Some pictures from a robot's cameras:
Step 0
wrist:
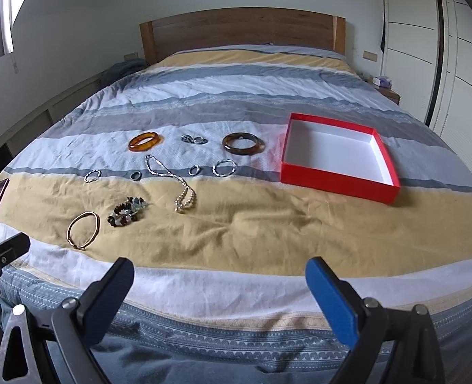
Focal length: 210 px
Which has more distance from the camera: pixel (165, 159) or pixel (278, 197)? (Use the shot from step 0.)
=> pixel (165, 159)
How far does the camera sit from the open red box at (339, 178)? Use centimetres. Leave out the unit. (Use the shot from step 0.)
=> 28.7
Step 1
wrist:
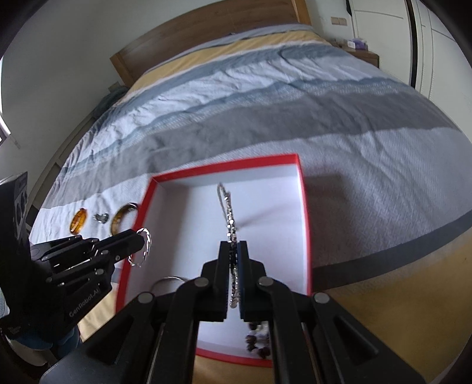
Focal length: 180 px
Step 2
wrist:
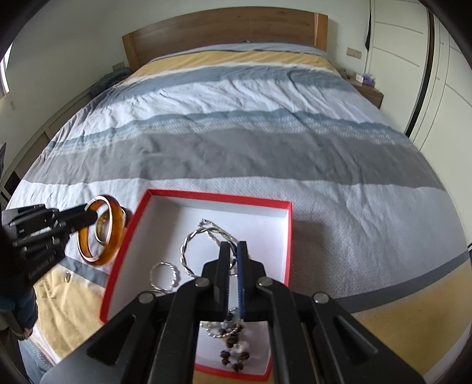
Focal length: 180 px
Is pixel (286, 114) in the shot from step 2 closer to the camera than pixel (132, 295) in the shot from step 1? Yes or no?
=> No
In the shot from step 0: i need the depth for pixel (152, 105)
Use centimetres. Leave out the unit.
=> 67.0
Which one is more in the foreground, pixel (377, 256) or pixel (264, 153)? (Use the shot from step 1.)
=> pixel (377, 256)
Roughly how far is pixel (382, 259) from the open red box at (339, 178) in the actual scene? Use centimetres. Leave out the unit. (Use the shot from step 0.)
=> 13.4
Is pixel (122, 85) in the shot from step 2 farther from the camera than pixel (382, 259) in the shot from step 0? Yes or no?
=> Yes
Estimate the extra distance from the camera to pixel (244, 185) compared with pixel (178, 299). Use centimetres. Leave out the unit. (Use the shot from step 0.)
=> 12.8
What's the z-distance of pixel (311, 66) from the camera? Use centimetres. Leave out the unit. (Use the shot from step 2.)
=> 83.3
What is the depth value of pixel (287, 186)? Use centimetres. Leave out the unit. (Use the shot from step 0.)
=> 32.4
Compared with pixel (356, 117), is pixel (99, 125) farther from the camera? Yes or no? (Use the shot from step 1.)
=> Yes
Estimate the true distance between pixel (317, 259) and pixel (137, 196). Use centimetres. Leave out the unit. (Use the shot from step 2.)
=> 29.8
